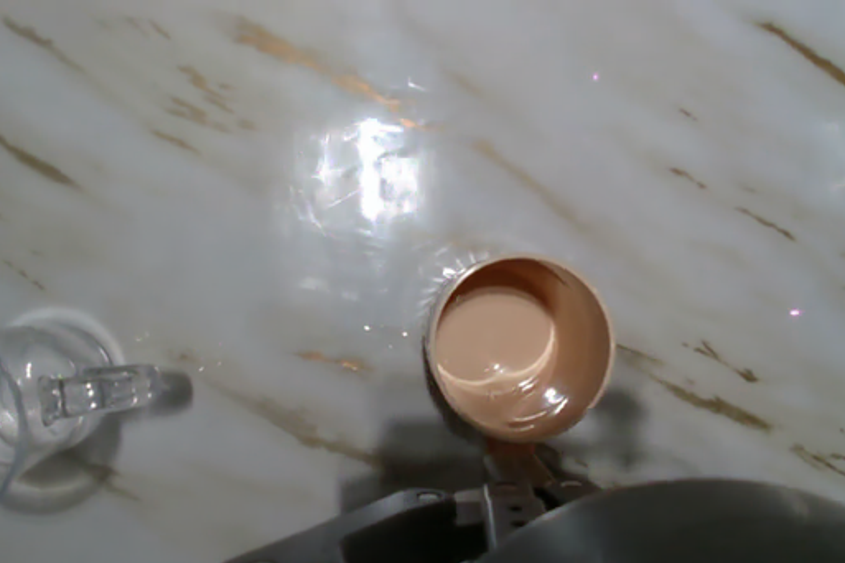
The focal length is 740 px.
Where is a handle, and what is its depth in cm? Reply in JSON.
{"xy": [104, 389], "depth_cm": 36.0}
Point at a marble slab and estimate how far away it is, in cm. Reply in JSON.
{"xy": [218, 172], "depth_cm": 42.9}
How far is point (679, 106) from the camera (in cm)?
42.9
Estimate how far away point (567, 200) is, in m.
0.43
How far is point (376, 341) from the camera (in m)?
0.43
